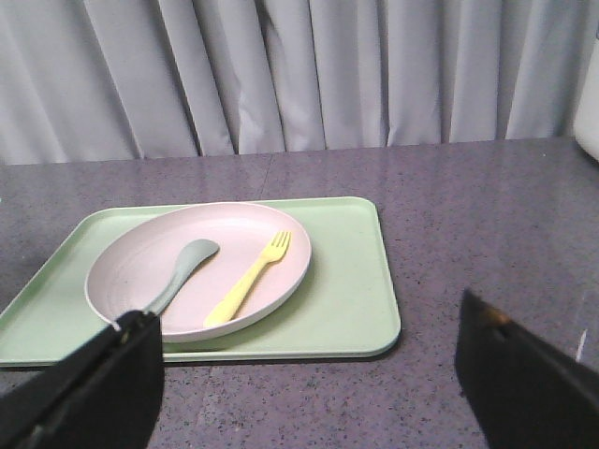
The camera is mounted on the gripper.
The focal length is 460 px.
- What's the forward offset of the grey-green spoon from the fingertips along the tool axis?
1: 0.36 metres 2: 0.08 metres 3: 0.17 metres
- 1
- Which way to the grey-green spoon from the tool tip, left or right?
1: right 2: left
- 2
